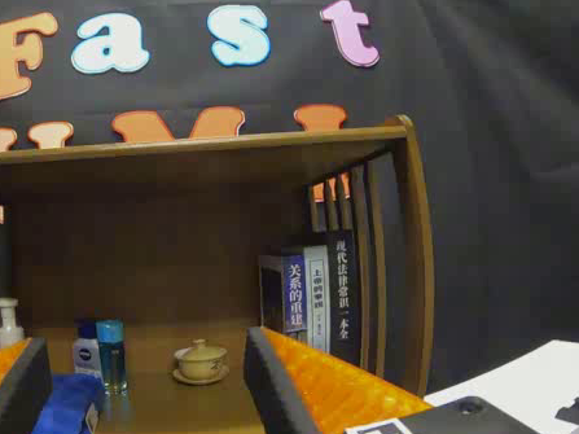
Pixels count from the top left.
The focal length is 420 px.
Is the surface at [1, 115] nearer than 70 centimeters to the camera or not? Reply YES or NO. NO
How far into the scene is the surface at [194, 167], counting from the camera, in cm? about 55.8 centimeters
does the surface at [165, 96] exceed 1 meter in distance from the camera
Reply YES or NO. YES
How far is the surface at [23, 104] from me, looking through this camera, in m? about 1.158 meters
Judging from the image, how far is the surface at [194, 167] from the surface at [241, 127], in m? about 0.842 meters
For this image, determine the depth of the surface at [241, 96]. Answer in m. about 1.375 meters
